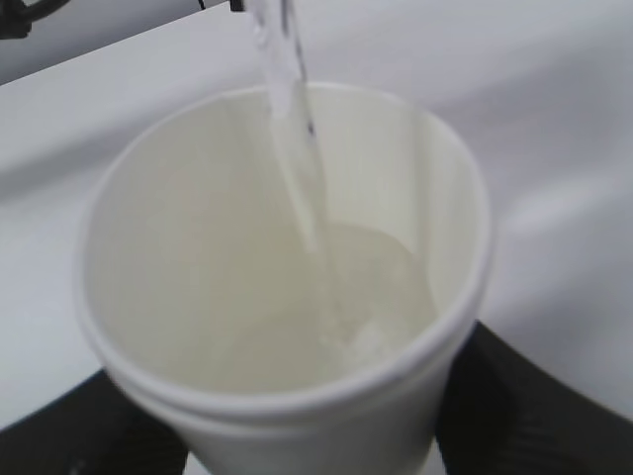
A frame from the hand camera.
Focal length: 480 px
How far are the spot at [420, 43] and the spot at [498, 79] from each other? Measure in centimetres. 9.9 cm
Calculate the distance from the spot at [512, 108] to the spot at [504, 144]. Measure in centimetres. 4.0 cm
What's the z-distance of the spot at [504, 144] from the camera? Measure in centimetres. 28.9 cm
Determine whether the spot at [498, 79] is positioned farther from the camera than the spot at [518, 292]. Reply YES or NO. YES
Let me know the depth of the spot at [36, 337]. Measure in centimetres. 26.9 cm
